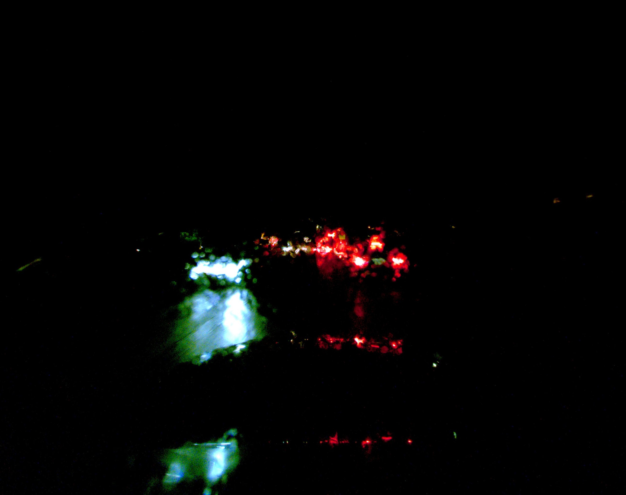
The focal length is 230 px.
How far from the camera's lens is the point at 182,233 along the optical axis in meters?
49.2

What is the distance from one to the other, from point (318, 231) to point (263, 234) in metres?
14.9

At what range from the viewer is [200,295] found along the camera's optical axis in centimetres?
757

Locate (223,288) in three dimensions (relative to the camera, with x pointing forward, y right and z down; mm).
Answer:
(10383, -4173, 1837)

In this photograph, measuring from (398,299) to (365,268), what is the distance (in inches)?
105

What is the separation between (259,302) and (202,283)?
4.75m

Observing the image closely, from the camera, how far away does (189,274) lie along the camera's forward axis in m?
13.6

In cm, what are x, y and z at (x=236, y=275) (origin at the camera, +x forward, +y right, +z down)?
(1067, -368, 132)

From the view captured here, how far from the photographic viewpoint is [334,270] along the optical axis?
14.5 m

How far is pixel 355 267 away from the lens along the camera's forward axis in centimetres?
956

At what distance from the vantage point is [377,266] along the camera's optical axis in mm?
9271

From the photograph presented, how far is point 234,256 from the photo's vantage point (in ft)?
42.5

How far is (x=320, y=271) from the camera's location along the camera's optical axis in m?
14.6

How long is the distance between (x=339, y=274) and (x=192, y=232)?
4709 cm

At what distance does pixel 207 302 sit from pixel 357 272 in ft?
17.9

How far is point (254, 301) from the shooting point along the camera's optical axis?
675 centimetres

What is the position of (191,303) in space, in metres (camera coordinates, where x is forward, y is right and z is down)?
(6.44, -3.46, 1.57)
